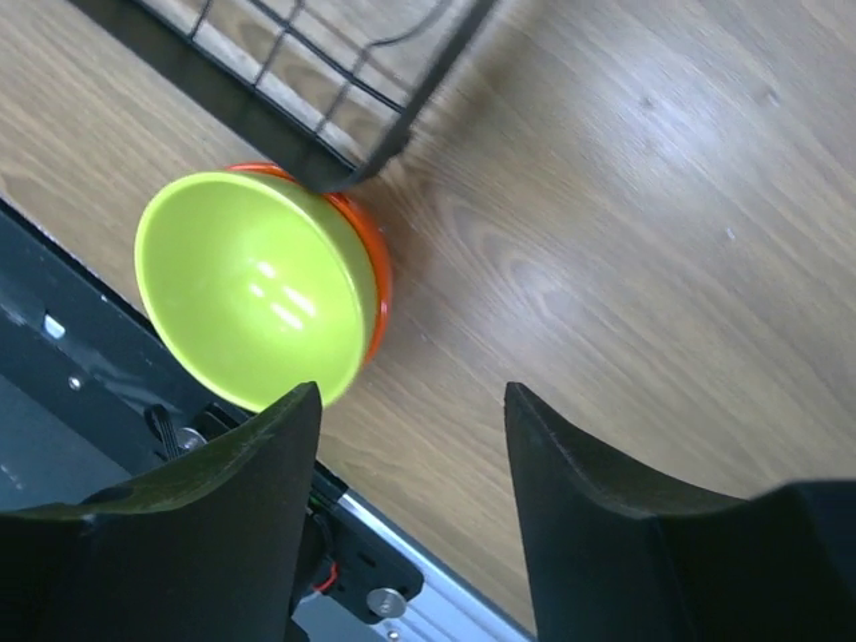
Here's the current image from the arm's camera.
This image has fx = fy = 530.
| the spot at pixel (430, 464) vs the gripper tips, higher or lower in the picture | Lower |
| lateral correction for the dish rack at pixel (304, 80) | Left |
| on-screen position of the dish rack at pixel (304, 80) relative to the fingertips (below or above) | Above |
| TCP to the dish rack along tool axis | 7.0 inches |
